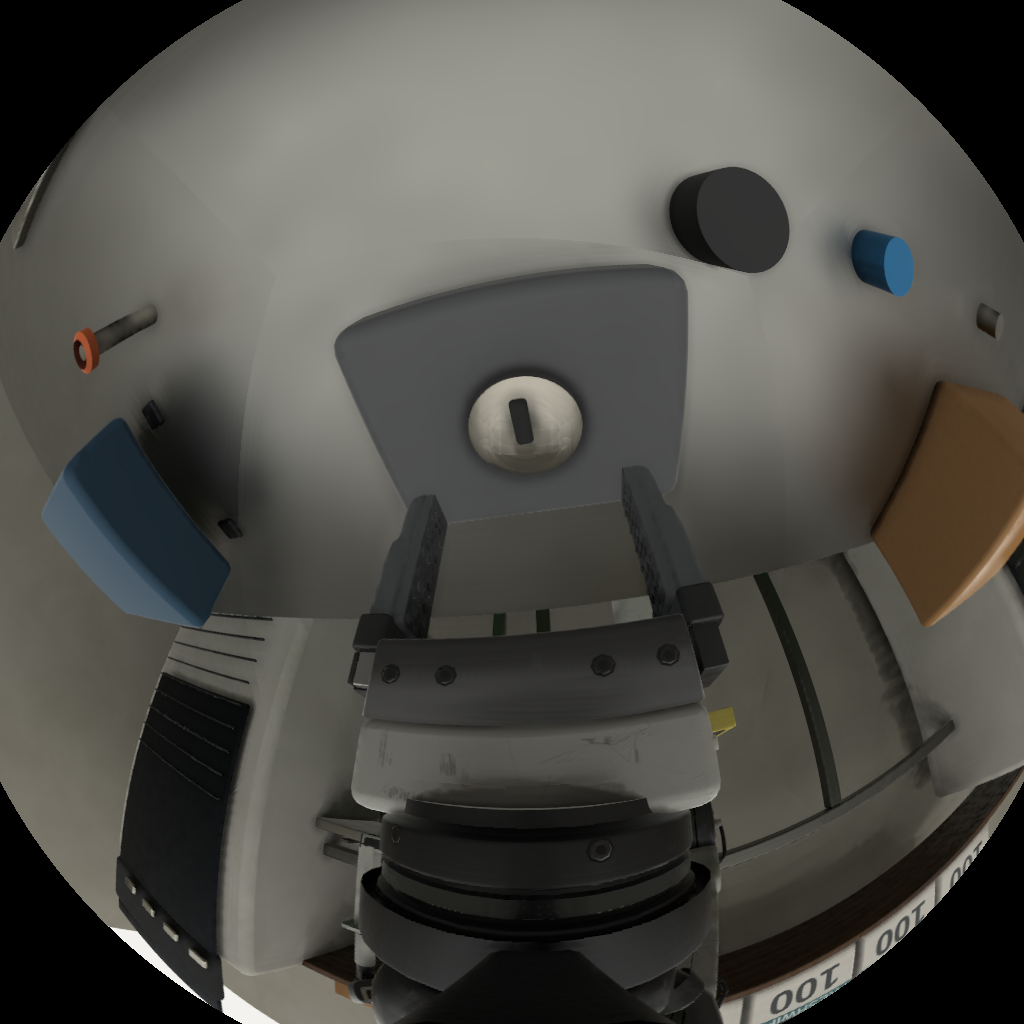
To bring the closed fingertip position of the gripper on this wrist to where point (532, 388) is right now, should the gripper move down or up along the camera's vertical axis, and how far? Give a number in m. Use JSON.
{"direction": "up", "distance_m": 0.049}

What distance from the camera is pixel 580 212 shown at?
0.480 feet

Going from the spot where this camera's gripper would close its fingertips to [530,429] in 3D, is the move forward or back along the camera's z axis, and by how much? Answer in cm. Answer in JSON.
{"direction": "forward", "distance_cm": 1.9}

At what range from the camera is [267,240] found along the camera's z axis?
5.57 inches

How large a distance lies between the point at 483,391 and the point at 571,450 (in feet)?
0.17

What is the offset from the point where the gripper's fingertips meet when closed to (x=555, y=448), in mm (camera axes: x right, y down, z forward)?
(14, -25, 35)

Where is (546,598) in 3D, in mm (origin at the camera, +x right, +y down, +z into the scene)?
(41, 102, 403)

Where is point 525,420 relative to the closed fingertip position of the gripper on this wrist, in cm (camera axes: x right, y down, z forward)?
(-0.1, -3.3, 1.6)

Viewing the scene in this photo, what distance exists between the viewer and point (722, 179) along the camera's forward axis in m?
0.10

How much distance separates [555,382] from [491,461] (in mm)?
52

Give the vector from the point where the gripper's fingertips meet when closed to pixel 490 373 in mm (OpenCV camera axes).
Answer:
(-17, -60, 25)

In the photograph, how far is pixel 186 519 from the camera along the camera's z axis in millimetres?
247

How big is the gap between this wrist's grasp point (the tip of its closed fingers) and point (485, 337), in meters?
0.08

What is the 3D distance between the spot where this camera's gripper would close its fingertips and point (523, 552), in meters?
0.22

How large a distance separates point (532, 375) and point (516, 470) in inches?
1.97

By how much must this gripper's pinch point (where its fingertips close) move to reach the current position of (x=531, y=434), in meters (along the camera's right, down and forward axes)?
(0.002, -0.028, 0.021)

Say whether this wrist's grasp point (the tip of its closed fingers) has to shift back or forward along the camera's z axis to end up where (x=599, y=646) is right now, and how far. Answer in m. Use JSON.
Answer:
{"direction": "back", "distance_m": 0.066}

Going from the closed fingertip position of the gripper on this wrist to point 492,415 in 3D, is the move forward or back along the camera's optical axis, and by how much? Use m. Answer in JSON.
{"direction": "forward", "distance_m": 0.025}

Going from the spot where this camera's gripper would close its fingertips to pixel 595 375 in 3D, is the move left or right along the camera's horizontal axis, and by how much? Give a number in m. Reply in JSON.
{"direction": "right", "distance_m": 0.033}

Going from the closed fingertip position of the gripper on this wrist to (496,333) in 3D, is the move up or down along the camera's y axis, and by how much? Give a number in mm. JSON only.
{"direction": "up", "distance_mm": 74}
